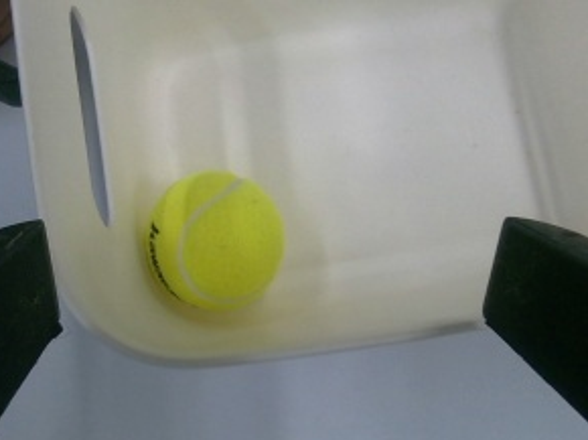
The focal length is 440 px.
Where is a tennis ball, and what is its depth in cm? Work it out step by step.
Pixel: (215, 240)
Edges: (216, 171), (216, 311)
Size in the image = 311 - 171 = 140 px
True size ≈ 6.6 cm
Distance from the camera = focal length · true size / size in the image = 440 · 6.6 / 140 = 20.7 cm
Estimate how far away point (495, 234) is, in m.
0.256
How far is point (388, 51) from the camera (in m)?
0.274
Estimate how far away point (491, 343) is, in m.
0.249
